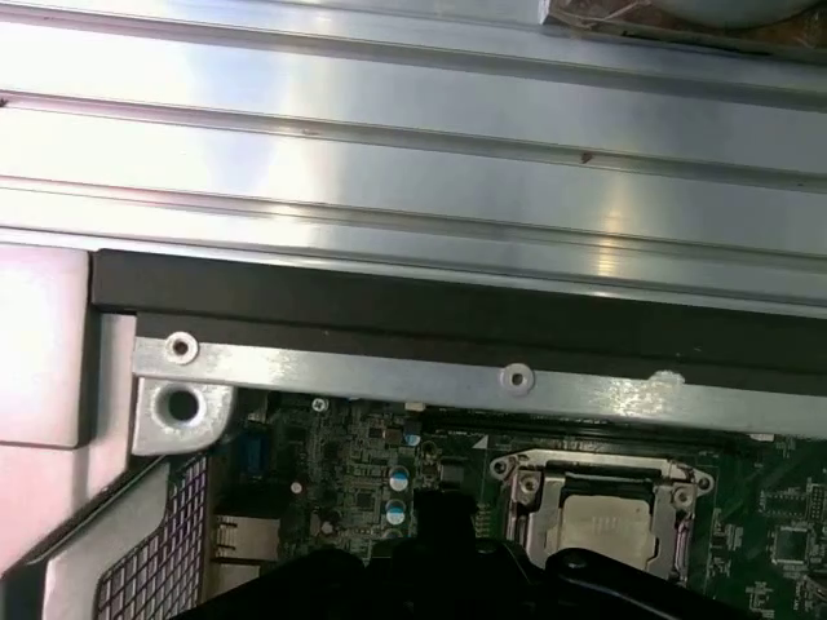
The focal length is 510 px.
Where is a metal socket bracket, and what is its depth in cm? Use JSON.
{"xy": [182, 419], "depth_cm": 8.0}
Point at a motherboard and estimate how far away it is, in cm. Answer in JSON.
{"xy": [728, 506], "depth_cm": 23.5}
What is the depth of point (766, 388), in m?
0.079
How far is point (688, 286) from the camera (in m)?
0.254
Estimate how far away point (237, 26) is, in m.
0.236
